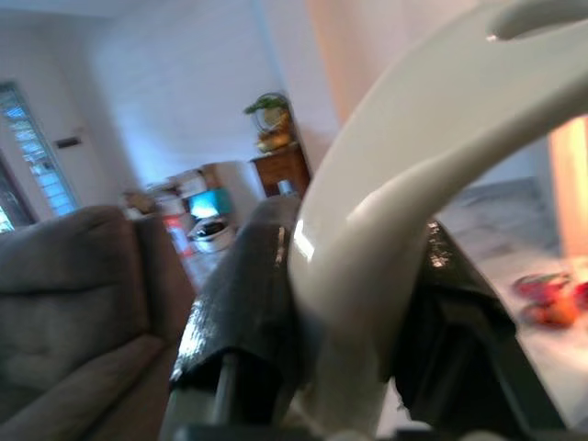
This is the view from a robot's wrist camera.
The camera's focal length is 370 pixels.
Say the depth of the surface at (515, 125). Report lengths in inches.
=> 2.2 in from the camera.
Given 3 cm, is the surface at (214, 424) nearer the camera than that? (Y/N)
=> N
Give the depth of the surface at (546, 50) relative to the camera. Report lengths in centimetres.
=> It's about 5.4 cm away.
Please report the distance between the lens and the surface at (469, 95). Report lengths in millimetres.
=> Its depth is about 60 mm.
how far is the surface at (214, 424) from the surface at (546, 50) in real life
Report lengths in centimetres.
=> Close to 8.2 cm.
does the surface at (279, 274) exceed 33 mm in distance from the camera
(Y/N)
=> Y
